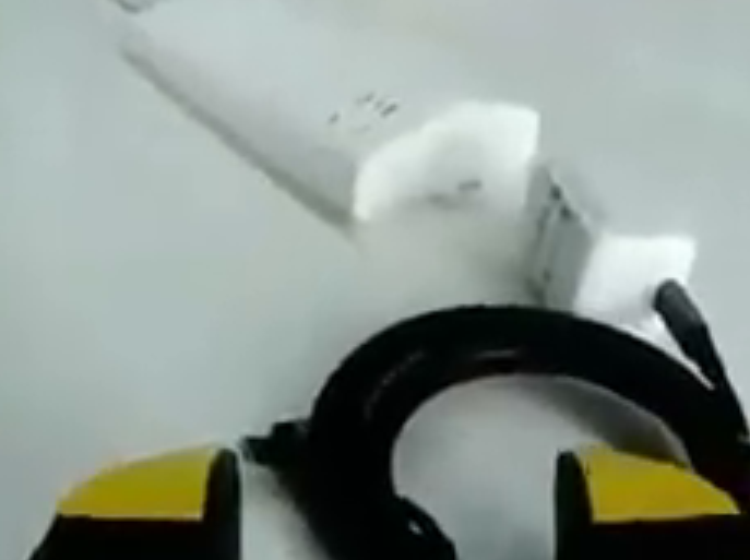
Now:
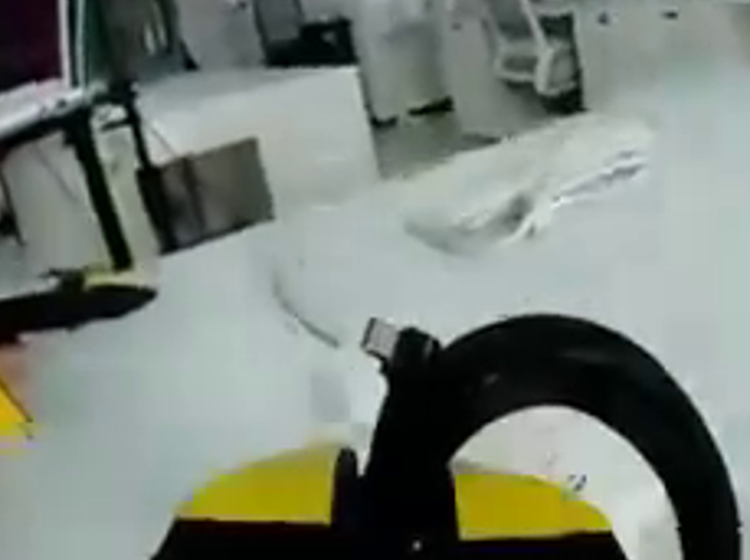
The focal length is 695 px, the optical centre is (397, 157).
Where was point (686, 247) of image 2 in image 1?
[521, 21]
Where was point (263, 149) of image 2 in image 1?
out of view
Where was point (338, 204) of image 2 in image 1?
out of view
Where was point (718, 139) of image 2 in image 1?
out of view
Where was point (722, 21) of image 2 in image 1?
out of view
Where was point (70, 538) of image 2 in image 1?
out of view
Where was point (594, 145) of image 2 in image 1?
out of view
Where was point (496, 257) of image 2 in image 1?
out of view
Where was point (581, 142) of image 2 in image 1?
out of view
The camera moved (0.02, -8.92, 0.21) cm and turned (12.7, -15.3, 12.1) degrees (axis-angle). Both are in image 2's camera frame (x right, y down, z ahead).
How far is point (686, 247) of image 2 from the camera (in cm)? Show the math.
Same point in image 1: (521, 21)
Lens distortion: too large to triangulate
Depth ≈ 47.1 cm
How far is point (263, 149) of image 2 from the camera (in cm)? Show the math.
Same point in image 1: out of view, so can't triangulate
Depth ≈ 217.8 cm
